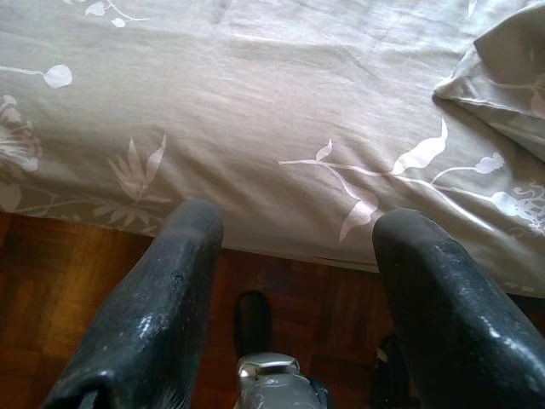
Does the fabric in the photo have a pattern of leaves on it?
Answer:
Yes, it does.
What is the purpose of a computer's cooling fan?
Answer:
A cooling fan moves air through the computer to carry heat away from its components.
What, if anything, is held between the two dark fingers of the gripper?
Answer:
Nothing is held between the gripper's fingers, although their tips are at or over the edge of the patterned fabric.
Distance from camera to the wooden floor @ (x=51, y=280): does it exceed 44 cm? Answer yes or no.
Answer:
yes
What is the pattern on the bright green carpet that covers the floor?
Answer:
The floor is not covered by a bright green carpet; it is reddish-brown wood.
